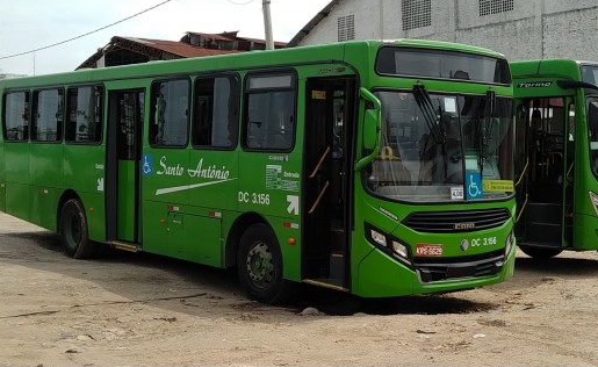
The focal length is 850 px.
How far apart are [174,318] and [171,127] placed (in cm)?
379

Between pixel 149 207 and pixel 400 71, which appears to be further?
pixel 149 207

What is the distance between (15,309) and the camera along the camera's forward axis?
32.8ft

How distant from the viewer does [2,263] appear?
13932 mm

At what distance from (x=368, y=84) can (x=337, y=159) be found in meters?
1.15

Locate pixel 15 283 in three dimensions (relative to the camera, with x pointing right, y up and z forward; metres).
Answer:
(-3.89, -1.38, 11.77)

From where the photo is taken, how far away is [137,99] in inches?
534

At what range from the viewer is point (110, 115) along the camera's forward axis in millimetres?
14153

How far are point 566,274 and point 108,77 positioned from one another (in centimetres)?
807

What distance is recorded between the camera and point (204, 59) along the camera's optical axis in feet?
39.0

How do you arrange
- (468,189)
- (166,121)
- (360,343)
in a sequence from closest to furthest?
(360,343) < (468,189) < (166,121)

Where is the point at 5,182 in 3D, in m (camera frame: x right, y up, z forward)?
(-6.05, 0.01, 17.66)

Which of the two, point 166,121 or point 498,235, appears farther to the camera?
point 166,121

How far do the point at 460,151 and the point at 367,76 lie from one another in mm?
1369

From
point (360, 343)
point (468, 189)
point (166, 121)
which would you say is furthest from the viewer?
point (166, 121)

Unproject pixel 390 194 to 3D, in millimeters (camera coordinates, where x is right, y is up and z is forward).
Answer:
(987, -119, 9092)

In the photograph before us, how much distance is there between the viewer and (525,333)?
8.40 metres

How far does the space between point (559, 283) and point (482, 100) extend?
3.45 metres

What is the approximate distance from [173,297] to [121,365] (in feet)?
12.4

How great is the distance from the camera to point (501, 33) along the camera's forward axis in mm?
32186

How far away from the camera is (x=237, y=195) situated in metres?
11.0

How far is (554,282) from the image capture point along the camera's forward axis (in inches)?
472

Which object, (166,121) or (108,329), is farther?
(166,121)
